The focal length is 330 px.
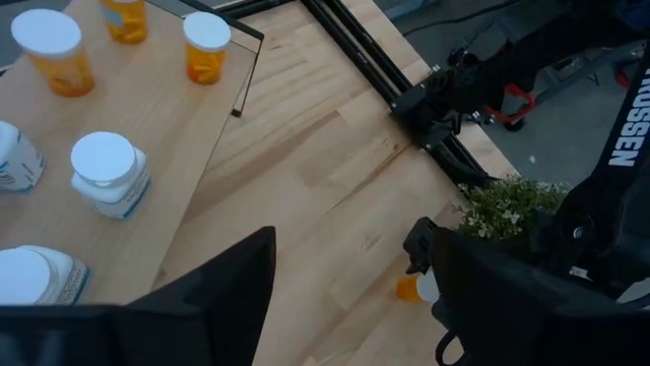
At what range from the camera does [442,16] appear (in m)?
2.40

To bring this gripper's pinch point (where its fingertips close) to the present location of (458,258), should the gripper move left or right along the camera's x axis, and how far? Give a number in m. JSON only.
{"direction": "right", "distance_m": 0.025}

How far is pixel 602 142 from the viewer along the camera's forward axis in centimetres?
259.1

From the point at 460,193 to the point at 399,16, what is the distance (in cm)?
188.6

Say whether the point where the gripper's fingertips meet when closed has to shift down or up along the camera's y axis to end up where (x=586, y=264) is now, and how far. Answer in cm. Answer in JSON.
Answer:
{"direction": "down", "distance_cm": 4.7}

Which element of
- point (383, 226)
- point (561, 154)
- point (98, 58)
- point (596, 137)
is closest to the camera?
point (98, 58)

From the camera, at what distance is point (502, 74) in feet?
1.58

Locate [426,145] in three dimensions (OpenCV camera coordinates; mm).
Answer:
(198, -80, 656)

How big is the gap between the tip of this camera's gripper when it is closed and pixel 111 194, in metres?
0.22

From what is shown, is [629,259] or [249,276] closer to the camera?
[249,276]

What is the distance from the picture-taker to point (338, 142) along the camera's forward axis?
23.72 inches

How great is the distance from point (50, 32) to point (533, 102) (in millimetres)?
2452

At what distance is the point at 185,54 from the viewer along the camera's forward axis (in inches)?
15.00

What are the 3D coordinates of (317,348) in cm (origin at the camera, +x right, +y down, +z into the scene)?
(-1.4, 23.0, 46.4)

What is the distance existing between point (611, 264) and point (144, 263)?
15.56 inches

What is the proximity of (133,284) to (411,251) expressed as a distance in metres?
0.30

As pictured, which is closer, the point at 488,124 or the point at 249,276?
the point at 249,276

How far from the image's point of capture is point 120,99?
1.098ft

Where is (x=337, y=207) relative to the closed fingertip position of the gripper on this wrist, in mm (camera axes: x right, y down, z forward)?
(8, 18, 445)

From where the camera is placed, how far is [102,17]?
0.36 metres

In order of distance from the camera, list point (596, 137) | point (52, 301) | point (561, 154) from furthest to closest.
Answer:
point (596, 137) → point (561, 154) → point (52, 301)

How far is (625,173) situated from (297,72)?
0.51 meters

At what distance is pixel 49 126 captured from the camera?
0.985 ft

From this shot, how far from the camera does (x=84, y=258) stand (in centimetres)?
27.7

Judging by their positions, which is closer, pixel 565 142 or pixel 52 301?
pixel 52 301

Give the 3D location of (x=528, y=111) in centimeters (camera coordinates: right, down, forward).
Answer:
(131.4, -48.6, 212.5)

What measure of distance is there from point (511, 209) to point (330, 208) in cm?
27.0
